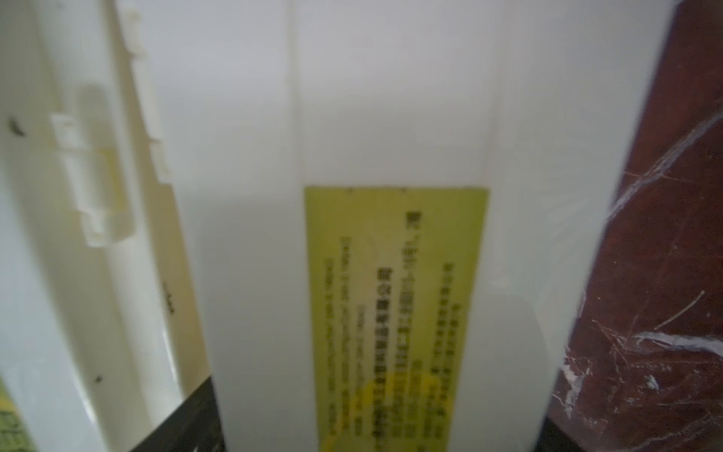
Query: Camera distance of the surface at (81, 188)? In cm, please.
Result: About 6.8 centimetres.
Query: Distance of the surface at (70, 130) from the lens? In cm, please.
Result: 6.4 centimetres or so.
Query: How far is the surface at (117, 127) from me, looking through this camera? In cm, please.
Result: I'd say 6.4 centimetres.
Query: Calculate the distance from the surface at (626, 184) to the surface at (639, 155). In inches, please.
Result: Around 0.6 inches, point to point.
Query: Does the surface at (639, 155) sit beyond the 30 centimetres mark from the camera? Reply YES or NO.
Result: NO
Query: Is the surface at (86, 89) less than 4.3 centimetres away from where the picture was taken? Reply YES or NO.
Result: NO
